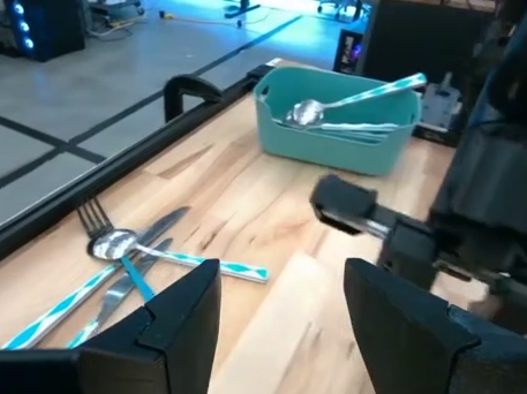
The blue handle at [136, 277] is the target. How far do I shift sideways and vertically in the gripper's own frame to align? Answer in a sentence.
Aligning the claw with the blue handle at [136, 277] in the gripper's own frame takes 11.0 cm left and 11.2 cm down.

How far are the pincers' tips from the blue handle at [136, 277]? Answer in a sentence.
Distance from the claw tips to the blue handle at [136, 277] is estimated at 24.8 cm.

